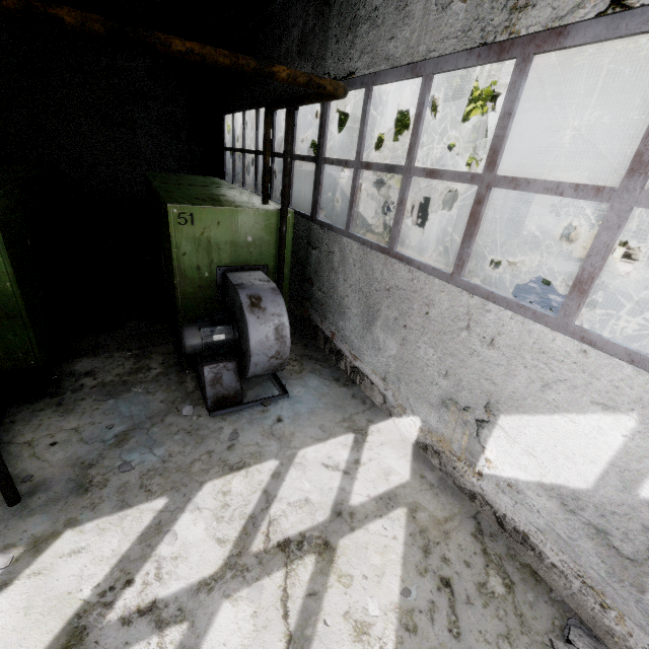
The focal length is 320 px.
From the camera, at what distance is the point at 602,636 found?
314cm

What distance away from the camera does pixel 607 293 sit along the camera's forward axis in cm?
1512

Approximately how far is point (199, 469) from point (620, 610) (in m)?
4.63

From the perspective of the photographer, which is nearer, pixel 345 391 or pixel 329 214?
pixel 345 391

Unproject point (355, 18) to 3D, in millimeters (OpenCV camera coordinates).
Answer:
(486, -4803, 5098)

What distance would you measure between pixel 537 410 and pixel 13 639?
203 inches

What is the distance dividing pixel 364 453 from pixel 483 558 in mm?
1827

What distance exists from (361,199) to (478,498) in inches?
645

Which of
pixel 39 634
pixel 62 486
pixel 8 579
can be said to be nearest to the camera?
pixel 39 634

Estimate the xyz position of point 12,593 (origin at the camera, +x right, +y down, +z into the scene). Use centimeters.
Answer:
(-283, 245, 295)

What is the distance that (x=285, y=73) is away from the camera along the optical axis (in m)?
3.04

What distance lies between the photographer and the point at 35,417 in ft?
15.6

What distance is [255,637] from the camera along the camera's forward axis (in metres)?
2.87

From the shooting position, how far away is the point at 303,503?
4.04m

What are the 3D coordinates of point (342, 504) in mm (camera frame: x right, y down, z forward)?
(224, 2269, 4090)

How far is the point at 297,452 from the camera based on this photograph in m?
4.73

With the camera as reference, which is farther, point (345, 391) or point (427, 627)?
point (345, 391)

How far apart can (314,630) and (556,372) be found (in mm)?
3329

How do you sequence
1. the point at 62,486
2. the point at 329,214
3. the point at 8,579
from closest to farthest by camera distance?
the point at 8,579, the point at 62,486, the point at 329,214

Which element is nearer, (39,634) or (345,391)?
(39,634)

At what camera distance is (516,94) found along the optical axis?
324 centimetres

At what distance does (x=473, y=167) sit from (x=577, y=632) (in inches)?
418

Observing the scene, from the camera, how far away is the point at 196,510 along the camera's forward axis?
3.81m
